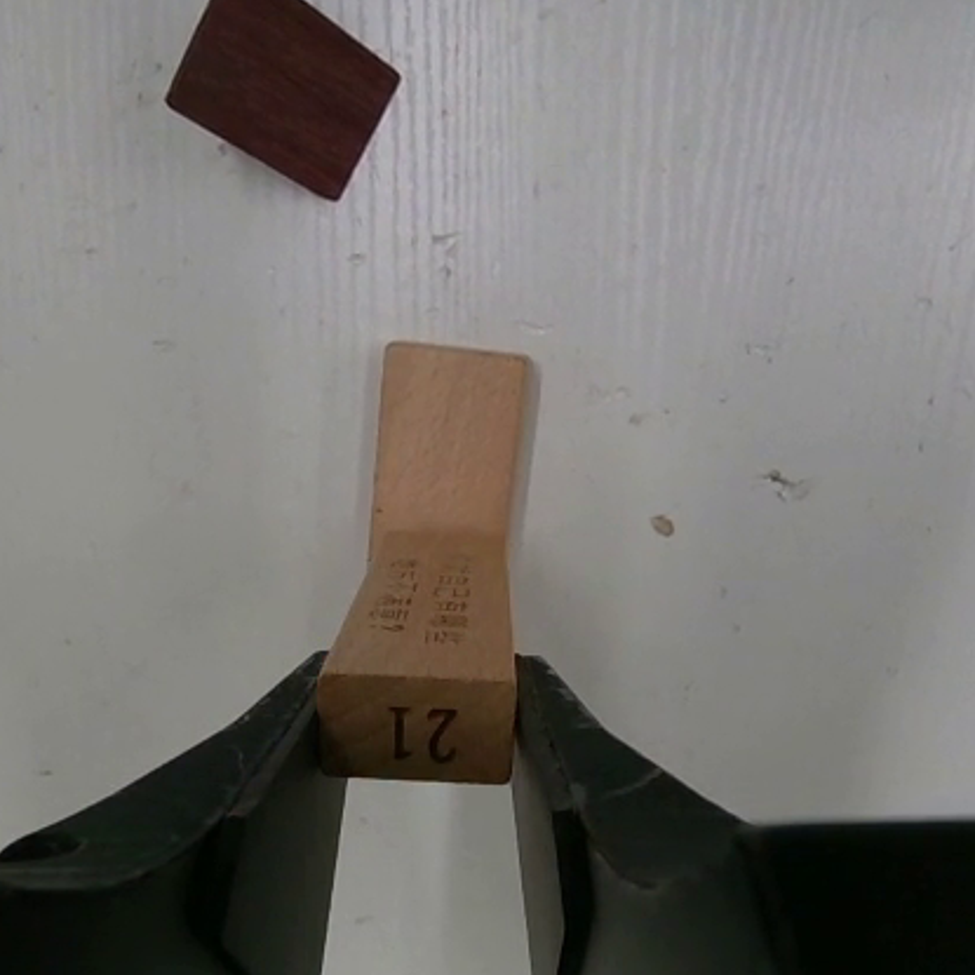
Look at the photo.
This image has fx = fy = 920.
**How much reach is still needed along the approach axis to get level with the light tan wooden bar, in mm? A rough figure will do. Spell it out.**
thirty-eight millimetres

**Which way is the light tan wooden bar from the fingertips, left or right, and how far, in mm? A rough figure will do. Spell it out.**
four millimetres to the right

